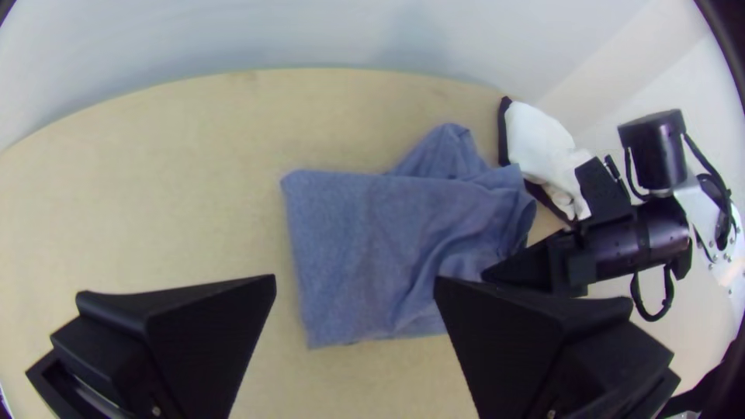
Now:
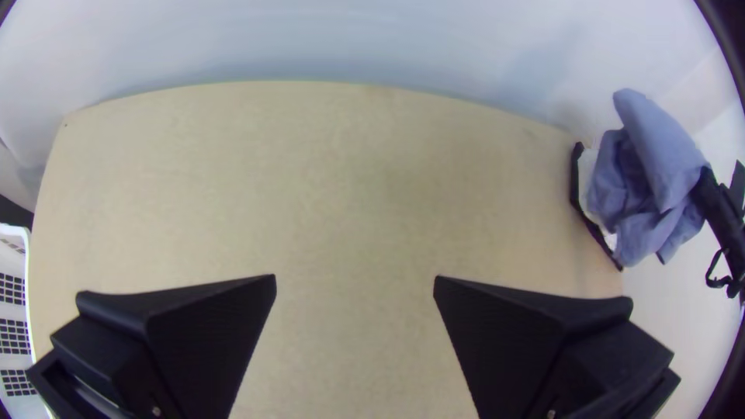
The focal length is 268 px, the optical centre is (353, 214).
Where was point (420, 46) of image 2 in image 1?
[285, 19]
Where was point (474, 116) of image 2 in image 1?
[361, 82]
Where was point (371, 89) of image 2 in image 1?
[235, 76]
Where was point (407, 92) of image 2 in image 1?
[276, 71]
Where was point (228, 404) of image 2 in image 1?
on the gripper
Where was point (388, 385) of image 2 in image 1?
[273, 401]
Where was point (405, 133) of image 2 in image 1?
[268, 114]
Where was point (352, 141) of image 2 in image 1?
[208, 134]
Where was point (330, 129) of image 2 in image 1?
[187, 127]
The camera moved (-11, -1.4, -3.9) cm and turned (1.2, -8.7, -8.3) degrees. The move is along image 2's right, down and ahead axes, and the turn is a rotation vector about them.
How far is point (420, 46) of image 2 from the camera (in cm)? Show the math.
Match in image 1: (285, 19)
Lens distortion: too large to triangulate
Depth ~ 33.6 cm
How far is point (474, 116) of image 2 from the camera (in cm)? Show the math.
Match in image 1: (361, 82)
Lens distortion: too large to triangulate
Depth ~ 39.4 cm
